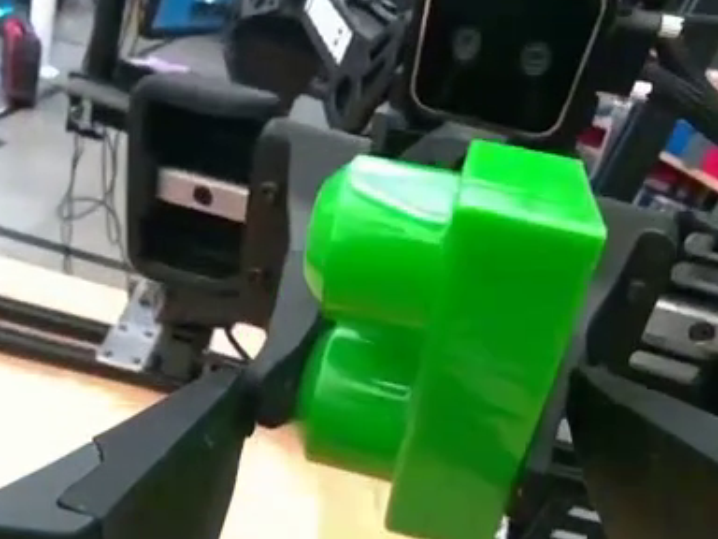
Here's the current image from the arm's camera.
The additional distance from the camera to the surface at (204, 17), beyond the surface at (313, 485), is 55.6 cm.
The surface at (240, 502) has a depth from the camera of 55.8 cm.
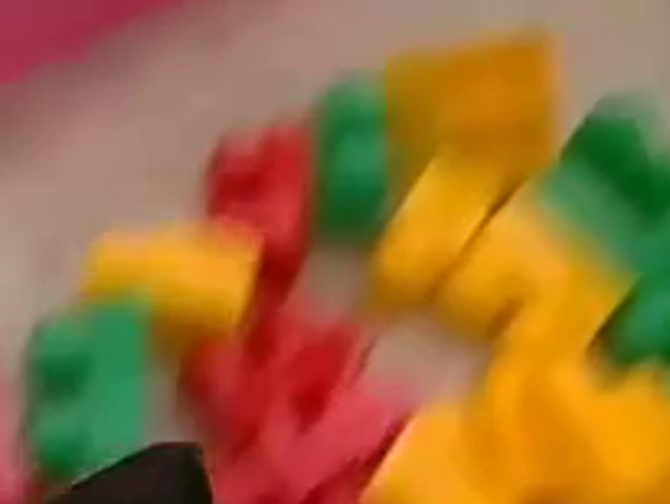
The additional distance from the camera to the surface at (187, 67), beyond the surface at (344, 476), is 10.7 cm.
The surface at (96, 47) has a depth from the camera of 45.6 cm.
